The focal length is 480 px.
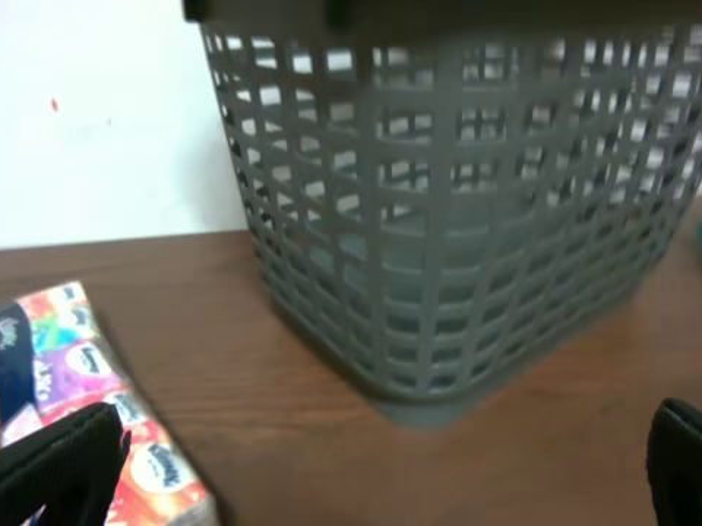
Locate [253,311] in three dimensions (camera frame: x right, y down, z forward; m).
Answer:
(-0.094, 0.047, 0.457)

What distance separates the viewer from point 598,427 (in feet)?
1.07

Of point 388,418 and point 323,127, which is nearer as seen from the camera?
point 323,127

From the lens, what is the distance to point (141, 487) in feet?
0.73

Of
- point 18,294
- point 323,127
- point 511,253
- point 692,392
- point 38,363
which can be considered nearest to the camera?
point 323,127

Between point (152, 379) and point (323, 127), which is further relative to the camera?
point (152, 379)

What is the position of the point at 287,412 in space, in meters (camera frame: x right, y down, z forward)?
(-0.046, 0.108, 0.342)

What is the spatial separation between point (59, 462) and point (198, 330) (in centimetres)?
37.0

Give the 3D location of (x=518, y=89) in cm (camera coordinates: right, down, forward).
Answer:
(7.1, -7.4, 20.2)

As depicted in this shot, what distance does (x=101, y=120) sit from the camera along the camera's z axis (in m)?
0.53

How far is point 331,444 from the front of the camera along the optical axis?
0.32 metres

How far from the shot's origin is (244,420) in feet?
1.10

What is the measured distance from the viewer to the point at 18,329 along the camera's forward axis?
1.084 ft

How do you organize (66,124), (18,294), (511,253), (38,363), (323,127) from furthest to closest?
1. (66,124)
2. (18,294)
3. (38,363)
4. (511,253)
5. (323,127)

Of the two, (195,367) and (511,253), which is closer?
(511,253)

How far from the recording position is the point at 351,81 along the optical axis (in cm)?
19.9

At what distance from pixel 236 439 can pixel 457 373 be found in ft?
0.51

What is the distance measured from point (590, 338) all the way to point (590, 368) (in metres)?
0.04

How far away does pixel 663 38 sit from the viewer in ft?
0.84

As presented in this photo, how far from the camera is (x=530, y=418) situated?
33.6 cm

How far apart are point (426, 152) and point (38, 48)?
491 millimetres

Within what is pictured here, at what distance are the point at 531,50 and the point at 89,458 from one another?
205 mm

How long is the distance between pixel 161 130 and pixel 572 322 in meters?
0.48
